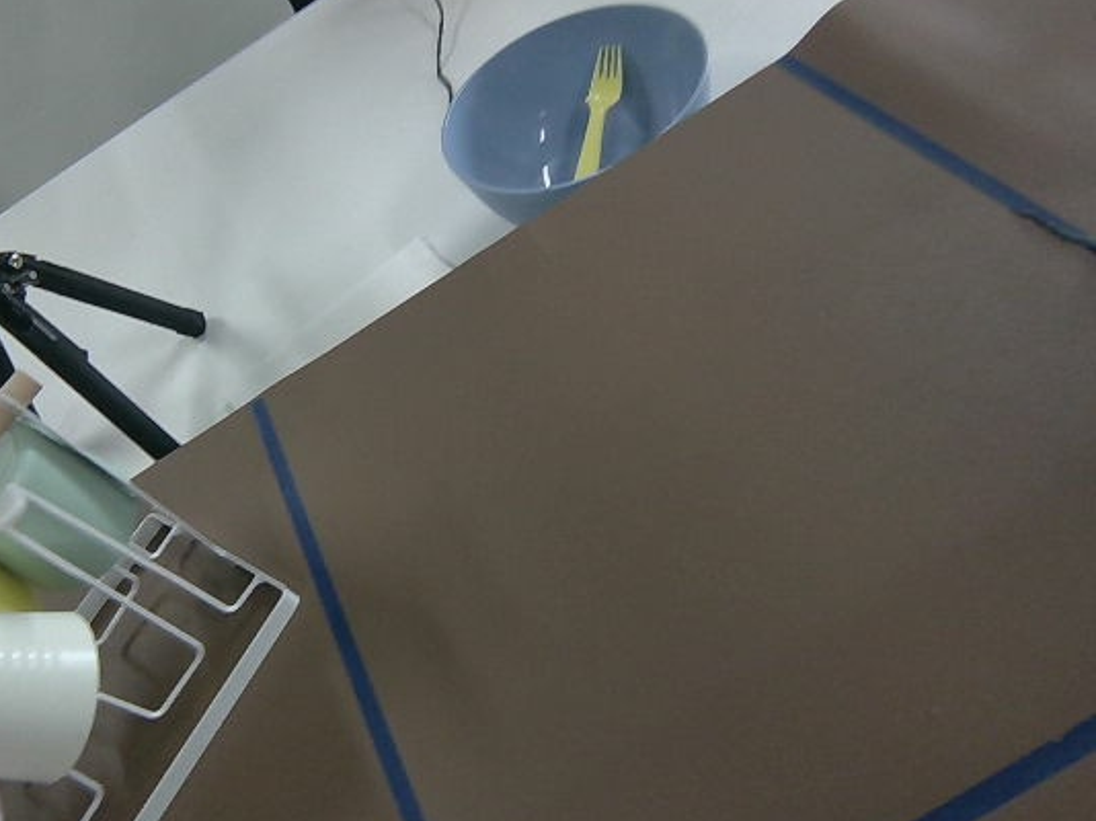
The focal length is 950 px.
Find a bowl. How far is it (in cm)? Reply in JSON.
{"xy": [514, 126], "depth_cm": 72.8}
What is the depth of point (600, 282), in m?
0.548
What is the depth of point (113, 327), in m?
0.917
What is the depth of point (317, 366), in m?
0.609
